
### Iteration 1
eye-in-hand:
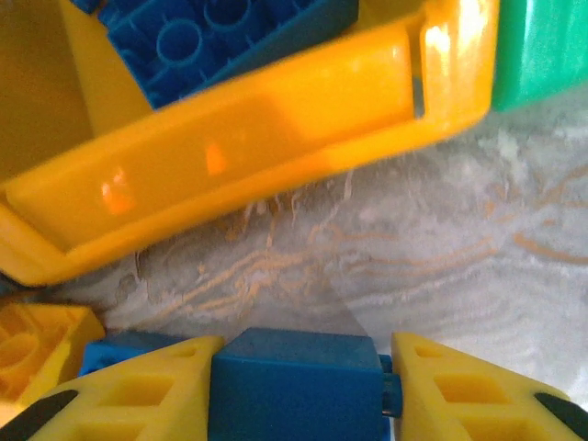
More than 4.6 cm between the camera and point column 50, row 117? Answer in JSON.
{"answer": true}

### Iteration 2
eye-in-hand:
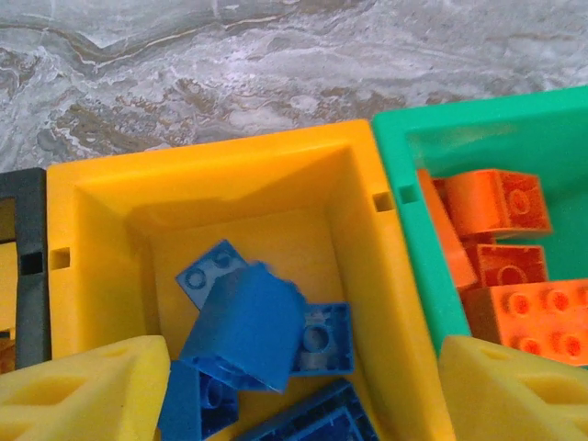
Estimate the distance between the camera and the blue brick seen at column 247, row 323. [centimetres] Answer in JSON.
{"answer_cm": 14.2}
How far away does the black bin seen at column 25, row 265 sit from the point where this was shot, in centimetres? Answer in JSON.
{"answer_cm": 11.7}
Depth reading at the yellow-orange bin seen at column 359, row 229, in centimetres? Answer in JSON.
{"answer_cm": 14.6}
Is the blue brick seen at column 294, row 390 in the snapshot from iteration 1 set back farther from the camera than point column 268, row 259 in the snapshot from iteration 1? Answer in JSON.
{"answer": false}

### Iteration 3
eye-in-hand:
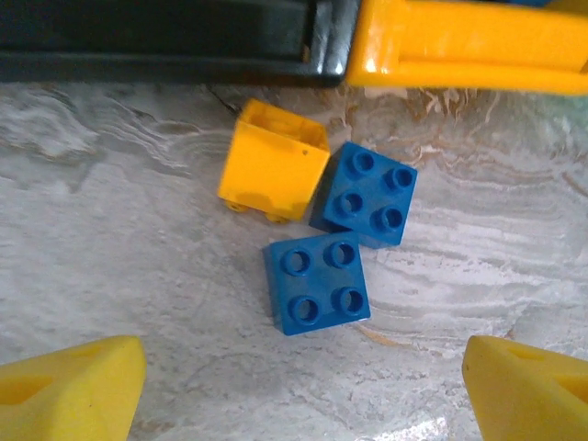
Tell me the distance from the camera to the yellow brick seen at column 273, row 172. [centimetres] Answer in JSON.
{"answer_cm": 12.1}
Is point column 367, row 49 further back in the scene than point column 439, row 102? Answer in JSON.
{"answer": false}

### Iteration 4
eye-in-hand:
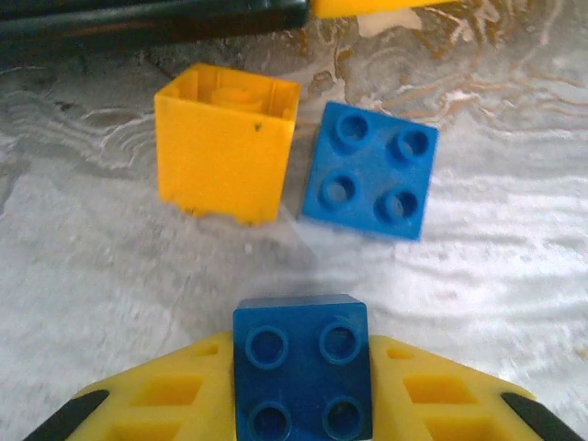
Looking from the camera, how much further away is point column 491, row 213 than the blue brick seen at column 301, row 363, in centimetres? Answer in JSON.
{"answer_cm": 3.5}
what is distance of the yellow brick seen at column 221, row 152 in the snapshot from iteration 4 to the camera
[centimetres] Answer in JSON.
{"answer_cm": 8.5}
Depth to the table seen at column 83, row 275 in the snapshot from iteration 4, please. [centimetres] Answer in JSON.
{"answer_cm": 10.3}

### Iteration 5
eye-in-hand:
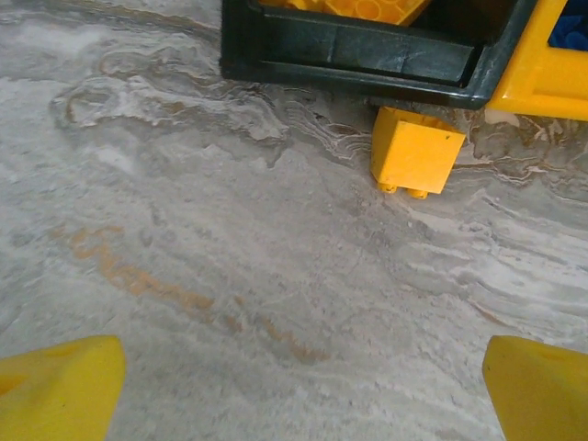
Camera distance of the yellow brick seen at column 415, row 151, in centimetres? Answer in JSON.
{"answer_cm": 15.6}
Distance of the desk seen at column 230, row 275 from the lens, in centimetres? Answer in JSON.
{"answer_cm": 15.5}
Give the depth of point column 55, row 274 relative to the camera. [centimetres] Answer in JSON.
{"answer_cm": 14.3}
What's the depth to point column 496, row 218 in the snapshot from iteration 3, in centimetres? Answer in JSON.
{"answer_cm": 16.8}

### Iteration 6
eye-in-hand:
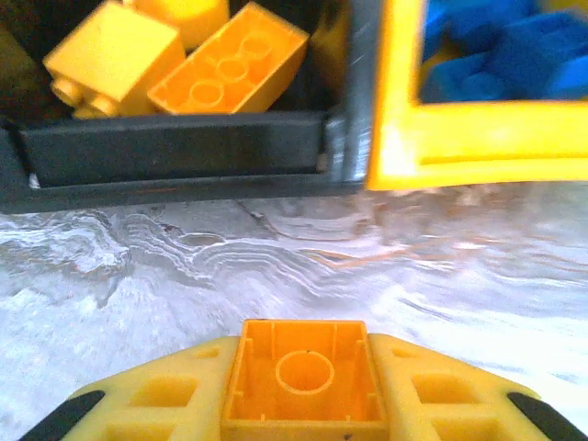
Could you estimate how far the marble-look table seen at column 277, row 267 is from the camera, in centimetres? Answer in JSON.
{"answer_cm": 14.1}
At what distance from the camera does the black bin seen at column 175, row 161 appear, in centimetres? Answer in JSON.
{"answer_cm": 11.4}
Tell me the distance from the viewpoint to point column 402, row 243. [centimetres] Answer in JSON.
{"answer_cm": 15.0}
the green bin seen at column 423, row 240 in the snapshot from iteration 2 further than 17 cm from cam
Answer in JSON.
{"answer": false}
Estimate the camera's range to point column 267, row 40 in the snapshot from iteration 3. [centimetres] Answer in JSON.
{"answer_cm": 11.4}
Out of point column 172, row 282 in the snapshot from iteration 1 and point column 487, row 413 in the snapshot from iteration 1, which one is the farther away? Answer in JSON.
{"answer": "point column 172, row 282 in the snapshot from iteration 1"}
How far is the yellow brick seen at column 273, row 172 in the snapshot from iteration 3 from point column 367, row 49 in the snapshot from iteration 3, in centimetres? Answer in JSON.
{"answer_cm": 5.1}
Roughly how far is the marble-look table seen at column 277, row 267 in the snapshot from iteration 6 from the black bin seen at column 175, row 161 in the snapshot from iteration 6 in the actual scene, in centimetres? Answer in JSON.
{"answer_cm": 5.5}
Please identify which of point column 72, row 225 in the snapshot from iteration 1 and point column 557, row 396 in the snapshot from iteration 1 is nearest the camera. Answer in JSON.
{"answer": "point column 557, row 396 in the snapshot from iteration 1"}
